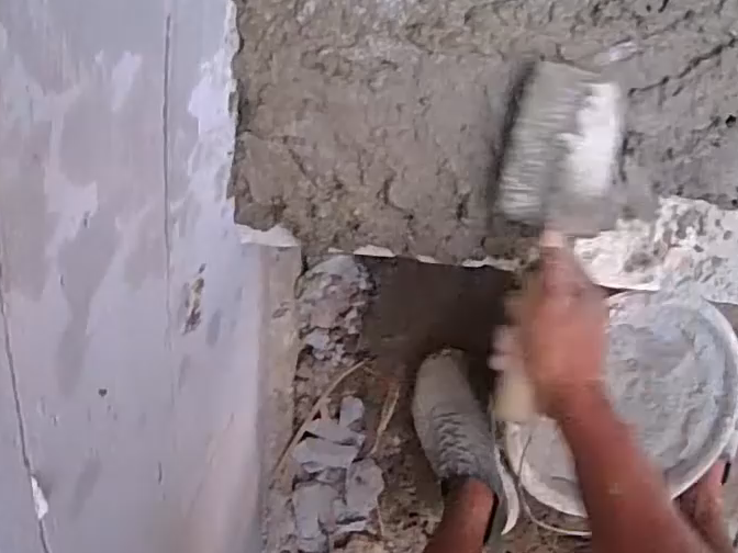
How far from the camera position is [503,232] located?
22.83 inches

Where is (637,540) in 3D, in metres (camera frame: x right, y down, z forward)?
(0.168, 0.160, 0.370)

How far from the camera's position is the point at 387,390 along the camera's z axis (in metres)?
0.934

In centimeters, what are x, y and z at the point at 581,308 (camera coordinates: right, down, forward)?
(15.4, 2.2, 47.3)

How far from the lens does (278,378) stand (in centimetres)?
89.5

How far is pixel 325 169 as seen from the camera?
1.859 feet

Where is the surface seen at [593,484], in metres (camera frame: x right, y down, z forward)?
(0.152, 0.138, 0.420)

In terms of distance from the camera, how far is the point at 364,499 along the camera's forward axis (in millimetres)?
974

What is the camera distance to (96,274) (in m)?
0.300

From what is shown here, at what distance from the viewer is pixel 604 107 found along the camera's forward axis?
0.522 metres

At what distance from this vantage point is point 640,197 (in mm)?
573

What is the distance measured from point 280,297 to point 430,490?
359 millimetres

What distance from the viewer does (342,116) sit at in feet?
1.824
